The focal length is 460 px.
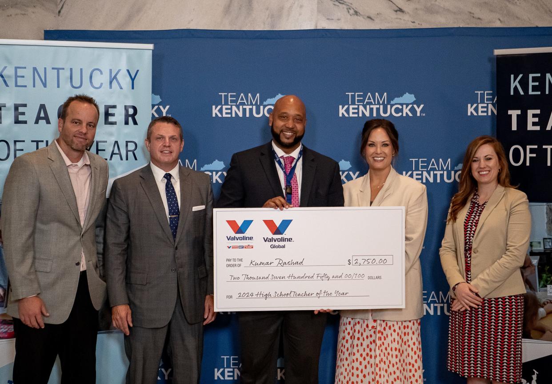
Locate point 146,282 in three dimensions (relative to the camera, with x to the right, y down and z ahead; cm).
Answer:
(-71, 50, 254)

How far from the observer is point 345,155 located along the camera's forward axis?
3406 millimetres

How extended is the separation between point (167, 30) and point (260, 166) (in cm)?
140

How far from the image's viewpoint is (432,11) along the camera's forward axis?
3.46 meters

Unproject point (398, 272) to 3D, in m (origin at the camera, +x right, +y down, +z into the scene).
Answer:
(0.67, 0.44, 2.54)

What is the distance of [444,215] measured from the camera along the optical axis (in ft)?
11.2

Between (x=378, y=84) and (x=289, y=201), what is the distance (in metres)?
1.29

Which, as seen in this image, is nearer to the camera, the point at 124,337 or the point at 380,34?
the point at 124,337

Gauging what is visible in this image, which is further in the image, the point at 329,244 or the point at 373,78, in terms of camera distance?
the point at 373,78

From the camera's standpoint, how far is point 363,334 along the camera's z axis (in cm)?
268

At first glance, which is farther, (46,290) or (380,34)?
(380,34)

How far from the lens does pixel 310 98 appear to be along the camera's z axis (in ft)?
11.1

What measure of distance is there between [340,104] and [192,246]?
5.08ft

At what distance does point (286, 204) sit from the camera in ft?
8.18

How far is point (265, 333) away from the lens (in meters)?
2.62

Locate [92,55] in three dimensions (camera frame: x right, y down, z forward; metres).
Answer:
(-1.20, -0.90, 3.04)

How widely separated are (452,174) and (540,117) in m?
0.68

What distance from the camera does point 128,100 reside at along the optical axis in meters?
3.07

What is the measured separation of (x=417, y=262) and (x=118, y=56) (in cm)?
231

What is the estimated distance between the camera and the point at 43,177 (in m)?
2.39

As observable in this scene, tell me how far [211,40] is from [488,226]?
224 centimetres
